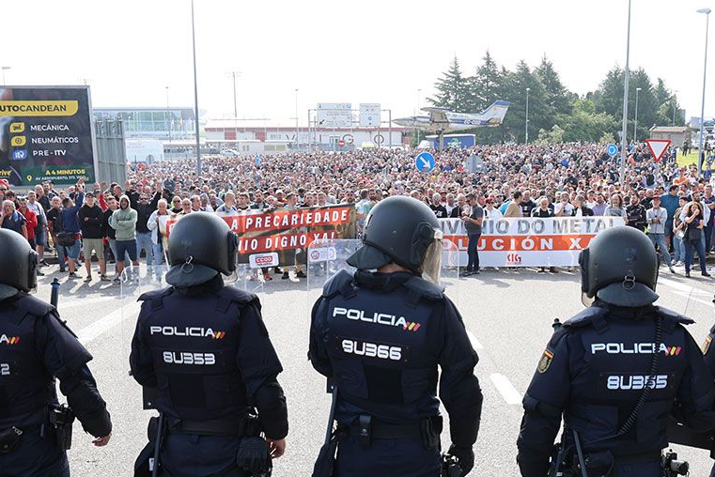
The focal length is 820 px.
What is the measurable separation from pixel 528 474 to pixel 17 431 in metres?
2.38

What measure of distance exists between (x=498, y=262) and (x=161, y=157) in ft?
204

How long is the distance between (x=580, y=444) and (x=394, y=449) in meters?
0.82

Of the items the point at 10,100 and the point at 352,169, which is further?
the point at 352,169

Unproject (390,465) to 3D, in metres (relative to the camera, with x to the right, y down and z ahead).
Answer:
(0.15, 1.01, 3.60)

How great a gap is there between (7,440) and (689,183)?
20.4 meters

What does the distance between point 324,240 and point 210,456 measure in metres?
13.0

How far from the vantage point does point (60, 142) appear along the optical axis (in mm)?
26003

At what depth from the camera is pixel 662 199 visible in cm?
1766

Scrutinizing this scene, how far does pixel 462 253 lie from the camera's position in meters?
17.6

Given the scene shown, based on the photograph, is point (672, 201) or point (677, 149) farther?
point (677, 149)

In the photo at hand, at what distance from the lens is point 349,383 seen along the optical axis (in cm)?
371

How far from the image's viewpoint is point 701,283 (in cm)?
1540

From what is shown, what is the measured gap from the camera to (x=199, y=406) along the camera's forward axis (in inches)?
154

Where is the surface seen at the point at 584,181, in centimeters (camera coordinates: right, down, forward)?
(937, -235, 3324)

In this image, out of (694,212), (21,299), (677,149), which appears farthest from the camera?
(677,149)

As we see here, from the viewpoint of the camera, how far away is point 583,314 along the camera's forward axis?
3.40 metres

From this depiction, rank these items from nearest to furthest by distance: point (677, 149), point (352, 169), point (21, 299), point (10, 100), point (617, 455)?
point (617, 455) → point (21, 299) → point (10, 100) → point (352, 169) → point (677, 149)

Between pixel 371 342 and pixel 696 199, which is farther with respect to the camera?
pixel 696 199

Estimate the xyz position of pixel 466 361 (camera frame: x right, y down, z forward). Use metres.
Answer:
(0.49, 0.55, 3.62)

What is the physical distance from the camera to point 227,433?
3930 mm

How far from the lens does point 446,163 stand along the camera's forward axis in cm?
5489

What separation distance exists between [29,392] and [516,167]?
47708 millimetres
